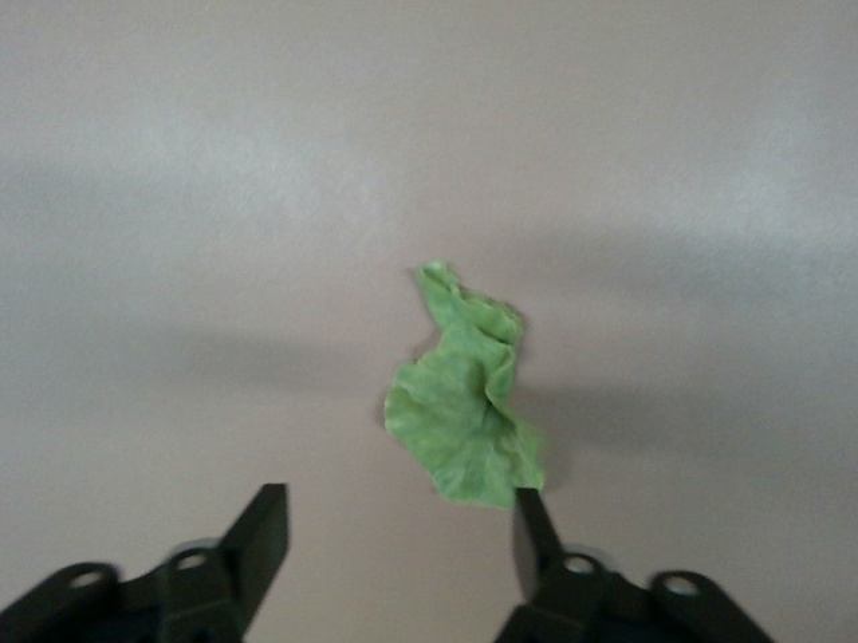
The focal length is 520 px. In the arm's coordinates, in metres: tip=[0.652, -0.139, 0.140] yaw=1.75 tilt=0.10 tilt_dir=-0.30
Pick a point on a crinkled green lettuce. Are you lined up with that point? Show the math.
Crinkled green lettuce: at (448, 411)
Where the gripper would land: (425, 393)
Gap right in the image: about 0.012 m
Gap up in the image: about -0.011 m
Image right, in the arm's axes = (cos(yaw), sin(yaw)) = (cos(1.75), sin(1.75)) = (-0.178, 0.984)
Image up, in the arm's axes = (-sin(yaw), cos(yaw)) = (-0.984, -0.178)
Move = gap right * image right + gap up * image up = 0.012 * (-0.178, 0.984) + (-0.011) * (-0.984, -0.178) = (0.009, 0.014) m
New position = tip + move = (0.652, -0.139) + (0.009, 0.014) = (0.661, -0.125) m
Distance to move = sqrt(0.009^2 + 0.014^2) = 0.017 m
Lined up (within 0.02 m)? 0.017 < 0.02, so yes
